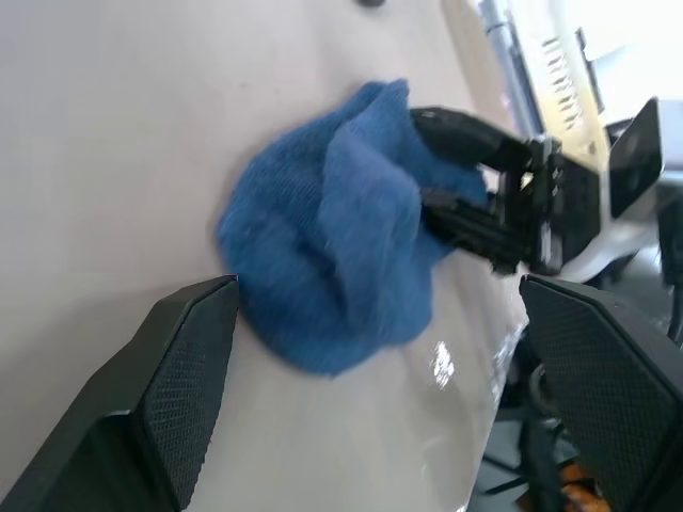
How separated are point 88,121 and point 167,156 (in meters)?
0.018

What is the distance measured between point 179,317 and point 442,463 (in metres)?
0.151

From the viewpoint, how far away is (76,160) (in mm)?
82

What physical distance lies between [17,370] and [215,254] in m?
0.047

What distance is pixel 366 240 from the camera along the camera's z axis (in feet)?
0.368

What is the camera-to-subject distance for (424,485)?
16.3 cm

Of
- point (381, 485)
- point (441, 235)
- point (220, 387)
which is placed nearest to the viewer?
point (220, 387)

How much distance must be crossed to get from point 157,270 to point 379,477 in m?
0.101

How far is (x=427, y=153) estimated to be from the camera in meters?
0.207

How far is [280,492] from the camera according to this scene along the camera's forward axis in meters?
0.102

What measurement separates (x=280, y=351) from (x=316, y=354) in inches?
0.43

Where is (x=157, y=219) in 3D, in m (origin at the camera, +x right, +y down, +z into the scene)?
(-0.042, -0.009, 0.094)

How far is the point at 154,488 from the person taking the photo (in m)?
0.062

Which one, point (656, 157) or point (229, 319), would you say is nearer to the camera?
point (229, 319)

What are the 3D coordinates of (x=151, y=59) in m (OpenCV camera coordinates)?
(-0.048, -0.050, 0.103)

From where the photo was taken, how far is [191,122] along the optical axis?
0.108 metres

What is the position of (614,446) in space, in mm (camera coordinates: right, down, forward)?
(43, 30, 66)

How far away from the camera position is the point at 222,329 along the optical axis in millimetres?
89

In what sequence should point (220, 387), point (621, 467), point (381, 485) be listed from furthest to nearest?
point (381, 485) → point (220, 387) → point (621, 467)

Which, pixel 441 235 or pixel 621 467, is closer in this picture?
pixel 621 467

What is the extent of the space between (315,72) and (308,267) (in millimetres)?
94

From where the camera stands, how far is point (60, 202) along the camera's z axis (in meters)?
0.078

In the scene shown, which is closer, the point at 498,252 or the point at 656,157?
the point at 656,157
